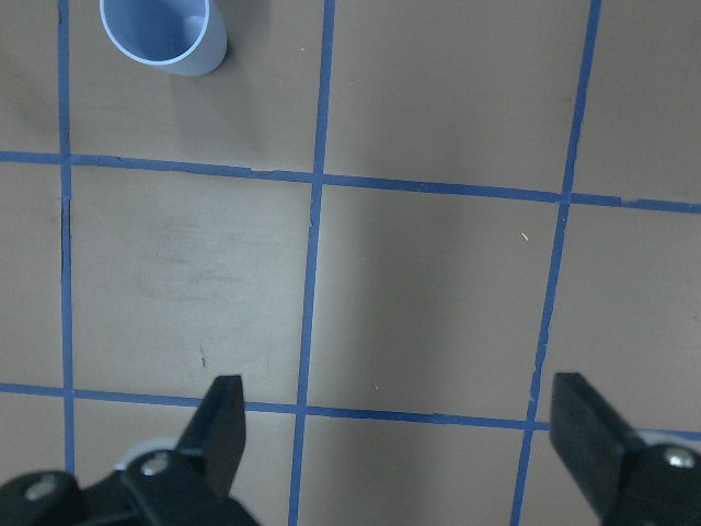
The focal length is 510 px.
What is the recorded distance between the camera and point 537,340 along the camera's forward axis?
51.6 cm

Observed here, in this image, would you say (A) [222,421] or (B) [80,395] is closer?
(A) [222,421]

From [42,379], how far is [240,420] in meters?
0.48

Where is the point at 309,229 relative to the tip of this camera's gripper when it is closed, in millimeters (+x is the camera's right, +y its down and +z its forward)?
(-60, -69, 335)

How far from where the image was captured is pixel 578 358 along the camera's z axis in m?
0.52

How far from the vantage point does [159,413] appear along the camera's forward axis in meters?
0.53

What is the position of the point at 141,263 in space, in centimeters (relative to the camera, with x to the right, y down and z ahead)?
(-21.2, 0.2, 49.8)

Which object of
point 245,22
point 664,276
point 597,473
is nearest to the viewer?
point 597,473

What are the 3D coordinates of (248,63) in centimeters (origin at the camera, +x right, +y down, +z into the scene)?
(-10.2, -18.1, 46.7)

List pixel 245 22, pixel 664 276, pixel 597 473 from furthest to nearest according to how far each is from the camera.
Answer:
1. pixel 664 276
2. pixel 245 22
3. pixel 597 473

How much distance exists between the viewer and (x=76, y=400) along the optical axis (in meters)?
0.52

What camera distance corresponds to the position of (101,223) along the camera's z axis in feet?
1.61

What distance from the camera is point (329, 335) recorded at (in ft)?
1.68

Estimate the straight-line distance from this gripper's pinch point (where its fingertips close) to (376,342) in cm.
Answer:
35.8

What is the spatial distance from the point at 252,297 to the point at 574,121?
35.0 centimetres

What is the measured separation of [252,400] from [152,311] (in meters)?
0.13

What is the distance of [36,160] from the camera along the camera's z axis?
0.48 metres

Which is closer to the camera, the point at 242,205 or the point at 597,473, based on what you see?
the point at 597,473

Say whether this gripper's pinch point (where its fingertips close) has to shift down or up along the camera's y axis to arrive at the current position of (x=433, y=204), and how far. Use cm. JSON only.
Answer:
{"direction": "up", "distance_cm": 9.3}

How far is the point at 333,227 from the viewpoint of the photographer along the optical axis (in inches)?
19.44

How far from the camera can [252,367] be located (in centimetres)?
51.9

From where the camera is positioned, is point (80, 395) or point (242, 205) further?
point (80, 395)

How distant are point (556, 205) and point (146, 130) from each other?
394 mm

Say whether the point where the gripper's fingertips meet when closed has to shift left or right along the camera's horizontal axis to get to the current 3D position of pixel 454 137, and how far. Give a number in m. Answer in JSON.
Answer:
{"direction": "right", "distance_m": 0.077}

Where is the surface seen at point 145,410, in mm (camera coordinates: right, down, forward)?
(-220, 153, 525)

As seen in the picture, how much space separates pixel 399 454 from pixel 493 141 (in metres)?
0.33

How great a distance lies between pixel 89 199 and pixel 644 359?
1.876 feet
